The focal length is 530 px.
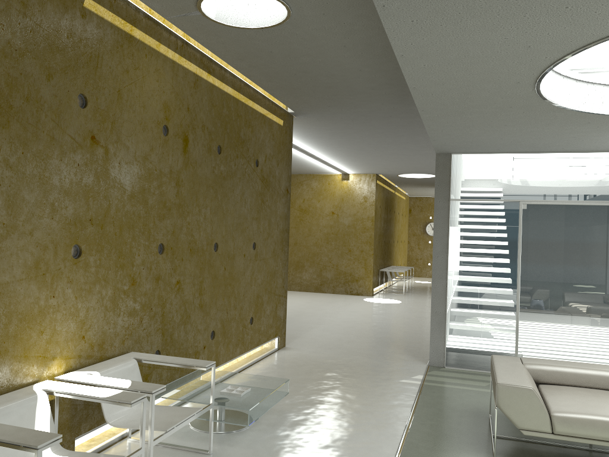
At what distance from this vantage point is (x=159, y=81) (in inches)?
171

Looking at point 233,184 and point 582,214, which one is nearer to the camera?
point 233,184

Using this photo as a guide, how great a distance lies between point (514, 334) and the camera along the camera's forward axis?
21.0ft

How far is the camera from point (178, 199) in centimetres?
468

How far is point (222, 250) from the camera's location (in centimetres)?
555

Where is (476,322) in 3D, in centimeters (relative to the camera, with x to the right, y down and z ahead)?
(214, 116, 654)

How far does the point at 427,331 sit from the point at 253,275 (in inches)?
163

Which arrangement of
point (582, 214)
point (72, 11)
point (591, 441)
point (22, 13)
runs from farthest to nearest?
1. point (582, 214)
2. point (591, 441)
3. point (72, 11)
4. point (22, 13)

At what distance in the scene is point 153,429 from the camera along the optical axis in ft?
10.2

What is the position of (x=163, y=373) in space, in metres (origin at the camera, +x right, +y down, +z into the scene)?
(-1.21, 1.25, 4.54)

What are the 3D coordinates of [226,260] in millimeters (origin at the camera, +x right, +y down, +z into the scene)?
(-836, 346, 5635)

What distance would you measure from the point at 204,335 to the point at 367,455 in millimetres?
2061

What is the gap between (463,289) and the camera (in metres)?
6.60

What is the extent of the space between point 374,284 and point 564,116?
10.2m

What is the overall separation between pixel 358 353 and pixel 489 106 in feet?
13.5

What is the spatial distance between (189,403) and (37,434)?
2.06 metres

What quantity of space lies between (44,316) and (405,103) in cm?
493

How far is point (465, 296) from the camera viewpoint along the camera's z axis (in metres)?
6.59

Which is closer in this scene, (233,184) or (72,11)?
(72,11)

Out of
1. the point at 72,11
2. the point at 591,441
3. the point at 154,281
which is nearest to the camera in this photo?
the point at 72,11

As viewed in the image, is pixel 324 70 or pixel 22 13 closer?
pixel 22 13

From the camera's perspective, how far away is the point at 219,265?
5494 mm

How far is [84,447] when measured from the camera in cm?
367
